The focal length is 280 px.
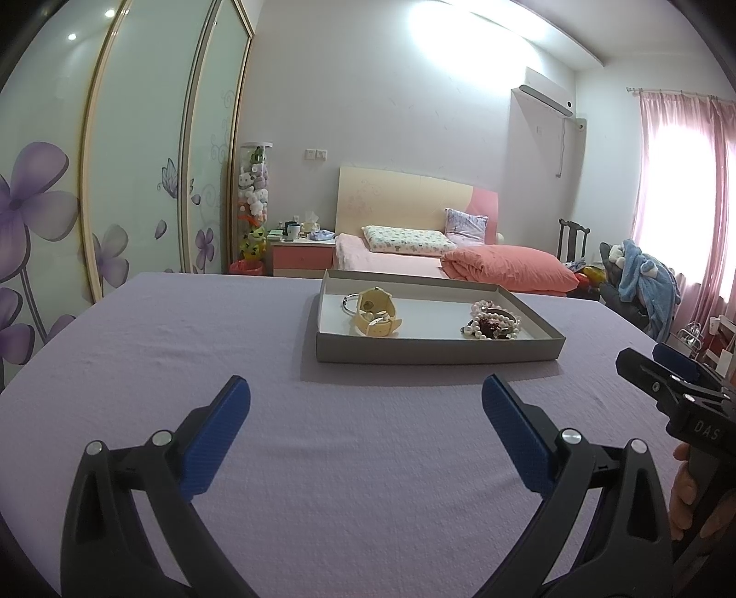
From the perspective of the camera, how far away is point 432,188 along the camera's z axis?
2226 millimetres

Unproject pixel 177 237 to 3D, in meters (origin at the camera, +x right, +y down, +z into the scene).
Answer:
(-1.011, -0.332, 1.235)

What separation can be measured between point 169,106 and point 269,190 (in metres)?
1.235

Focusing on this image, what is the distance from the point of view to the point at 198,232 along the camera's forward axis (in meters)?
1.473

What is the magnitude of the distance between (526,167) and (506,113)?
0.592 meters

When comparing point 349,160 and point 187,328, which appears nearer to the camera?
point 187,328

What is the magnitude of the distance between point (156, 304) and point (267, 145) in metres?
1.915

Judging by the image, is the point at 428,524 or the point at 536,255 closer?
the point at 428,524

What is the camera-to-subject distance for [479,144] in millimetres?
2157

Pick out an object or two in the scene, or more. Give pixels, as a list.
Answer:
- curtained window [675, 193]
- blown-out ceiling glare [460, 37]
- glossy wardrobe doors [137, 160]

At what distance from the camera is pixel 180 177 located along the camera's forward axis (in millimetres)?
1146

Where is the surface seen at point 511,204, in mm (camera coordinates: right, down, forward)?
(1431, -942, 2429)

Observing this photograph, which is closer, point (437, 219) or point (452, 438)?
point (452, 438)

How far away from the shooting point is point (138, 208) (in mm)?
836

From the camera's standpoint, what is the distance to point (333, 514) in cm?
13.9

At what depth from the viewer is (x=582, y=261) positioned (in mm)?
2078

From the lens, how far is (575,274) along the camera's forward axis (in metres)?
1.951

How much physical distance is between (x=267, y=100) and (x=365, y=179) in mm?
1092
